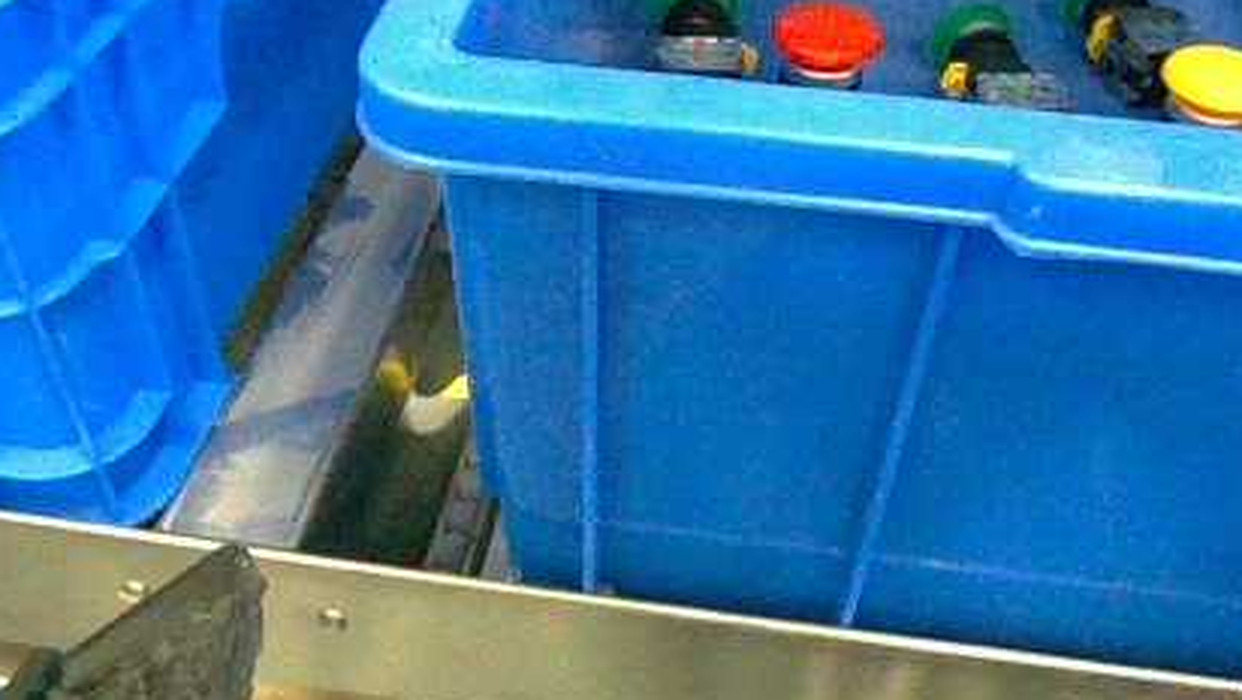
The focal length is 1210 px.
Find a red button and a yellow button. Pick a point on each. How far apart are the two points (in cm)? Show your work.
Red button: at (827, 34), depth ≈ 44.9 cm
Yellow button: at (1222, 79), depth ≈ 44.9 cm
Offset across the image ≈ 15.0 cm
Depth offset = 44.9 - 44.9 = 0.0 cm
Straight-line distance = √(offset across the image² + depth offset²) = √(15.0² + 0.0²) = 15.0 cm
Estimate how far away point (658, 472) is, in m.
0.276
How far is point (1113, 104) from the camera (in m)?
0.522
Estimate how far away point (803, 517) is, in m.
0.279
